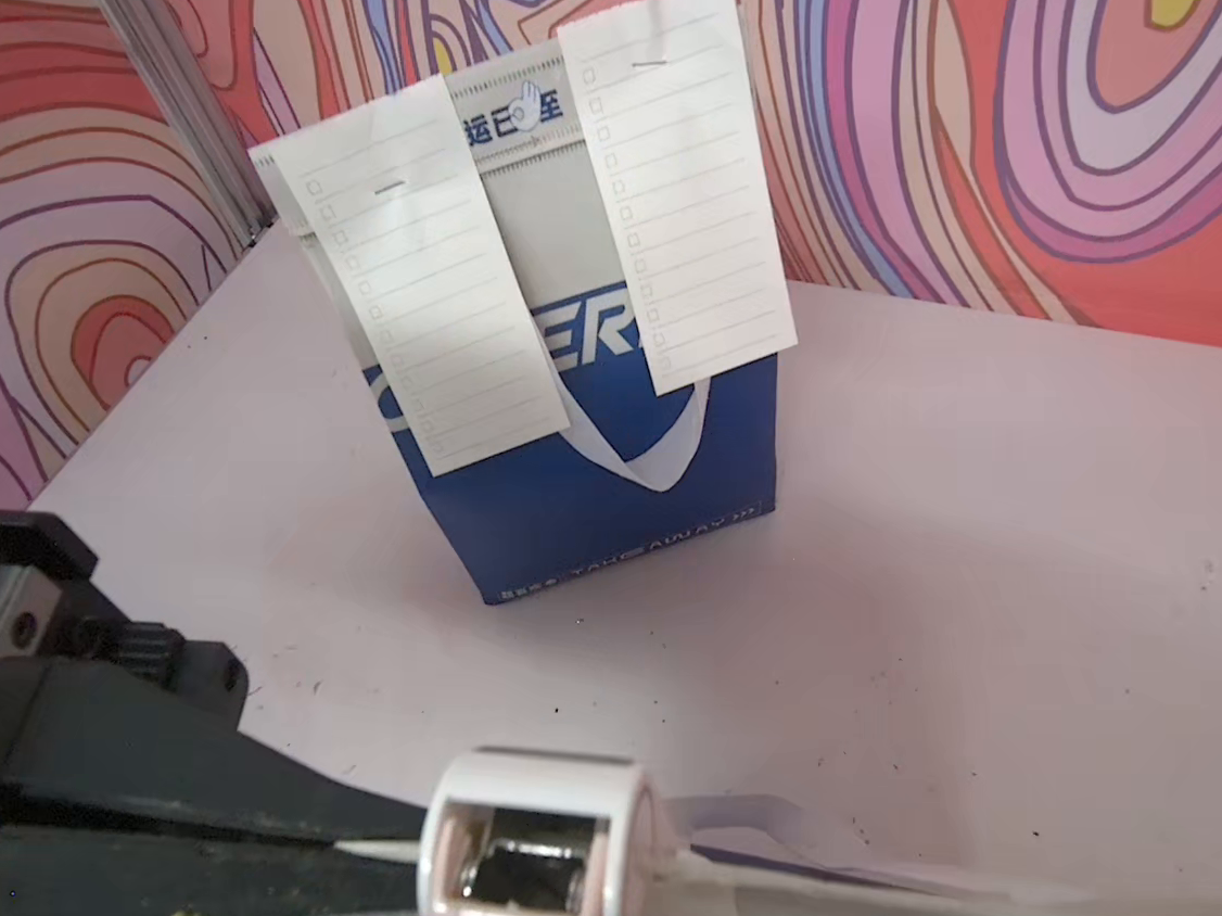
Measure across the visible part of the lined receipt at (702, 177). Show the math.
True size ≈ 7.2 cm
Edges: (605, 204), (762, 162)
Apparent size = √((762 - 605)² + (204 - 162)²) = 163 px
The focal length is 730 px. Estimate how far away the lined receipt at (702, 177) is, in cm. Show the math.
Depth = focal length × true size / apparent size = 730 × 7.2 / 163 = 32.2 cm
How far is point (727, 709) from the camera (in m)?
0.42
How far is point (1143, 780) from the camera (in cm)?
37.9
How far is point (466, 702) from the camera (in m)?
0.44
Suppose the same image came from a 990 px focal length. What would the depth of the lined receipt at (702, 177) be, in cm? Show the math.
Depth = focal length × true size / apparent size = 990 × 7.2 / 163 = 43.7 cm
